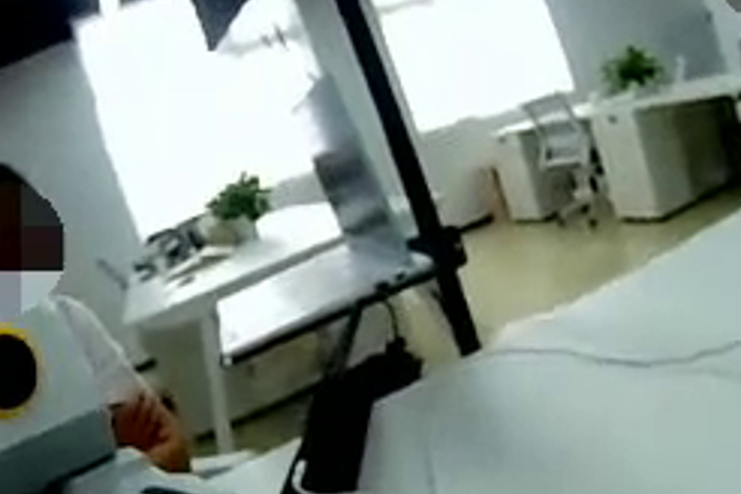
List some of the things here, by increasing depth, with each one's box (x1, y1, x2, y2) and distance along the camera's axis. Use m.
white desk: [124, 205, 343, 452]; 2.891 m
green potted plant: [208, 172, 271, 244]; 3.485 m
green potted plant: [602, 45, 663, 93]; 4.003 m
white office chair: [521, 93, 608, 226]; 4.396 m

